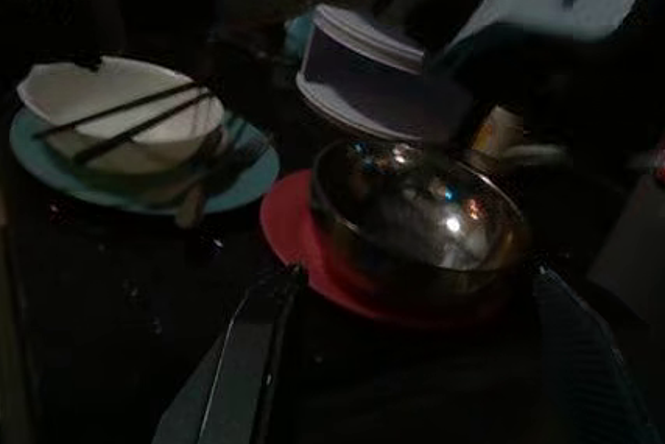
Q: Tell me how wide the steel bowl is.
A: Best guess: 0.164m.
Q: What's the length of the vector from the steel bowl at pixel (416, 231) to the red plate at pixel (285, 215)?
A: About 0.110m.
